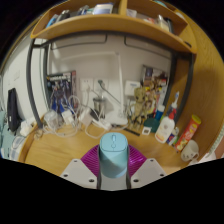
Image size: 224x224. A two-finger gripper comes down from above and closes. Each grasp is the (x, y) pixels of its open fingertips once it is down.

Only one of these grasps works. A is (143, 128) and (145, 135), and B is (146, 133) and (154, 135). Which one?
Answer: A

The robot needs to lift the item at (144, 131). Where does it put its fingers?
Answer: [[141, 131], [150, 133]]

